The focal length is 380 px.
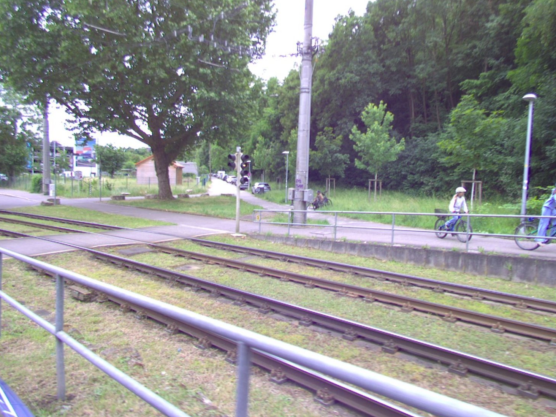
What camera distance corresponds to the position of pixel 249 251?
11.5 metres

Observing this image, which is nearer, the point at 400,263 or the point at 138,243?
the point at 400,263

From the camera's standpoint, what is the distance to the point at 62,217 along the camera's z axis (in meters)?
20.8

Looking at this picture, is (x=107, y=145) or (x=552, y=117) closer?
(x=552, y=117)

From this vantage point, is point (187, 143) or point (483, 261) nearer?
point (483, 261)

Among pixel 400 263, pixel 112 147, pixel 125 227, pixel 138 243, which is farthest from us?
pixel 112 147

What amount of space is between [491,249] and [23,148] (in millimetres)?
56707

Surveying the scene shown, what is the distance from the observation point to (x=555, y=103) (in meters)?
18.9

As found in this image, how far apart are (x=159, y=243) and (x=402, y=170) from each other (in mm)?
27022

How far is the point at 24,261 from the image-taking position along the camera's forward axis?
9858 millimetres

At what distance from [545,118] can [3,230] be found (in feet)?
83.3

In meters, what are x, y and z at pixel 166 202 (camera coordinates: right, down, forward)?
(-8.19, -0.41, 28.48)

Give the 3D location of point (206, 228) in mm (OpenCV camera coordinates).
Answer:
(-2993, 799, 16127)

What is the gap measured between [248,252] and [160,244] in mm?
2958

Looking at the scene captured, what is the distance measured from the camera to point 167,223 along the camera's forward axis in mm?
17426

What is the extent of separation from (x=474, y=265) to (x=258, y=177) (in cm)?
6209

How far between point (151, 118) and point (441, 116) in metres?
26.1

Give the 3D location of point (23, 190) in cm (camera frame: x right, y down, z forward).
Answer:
(-2933, -209, 4555)

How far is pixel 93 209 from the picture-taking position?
83.7 ft

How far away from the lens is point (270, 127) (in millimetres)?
57007

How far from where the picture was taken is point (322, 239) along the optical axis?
469 inches

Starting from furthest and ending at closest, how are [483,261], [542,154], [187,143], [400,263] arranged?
1. [187,143]
2. [542,154]
3. [400,263]
4. [483,261]

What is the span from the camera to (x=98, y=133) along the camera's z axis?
30307mm
